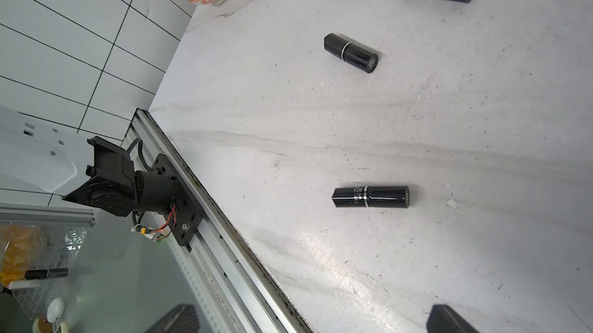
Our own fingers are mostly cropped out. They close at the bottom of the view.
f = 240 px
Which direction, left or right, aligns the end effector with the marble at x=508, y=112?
right

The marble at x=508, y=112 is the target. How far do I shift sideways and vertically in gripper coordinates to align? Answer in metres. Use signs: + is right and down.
[0.17, -0.04]

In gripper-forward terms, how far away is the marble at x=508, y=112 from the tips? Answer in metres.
0.15

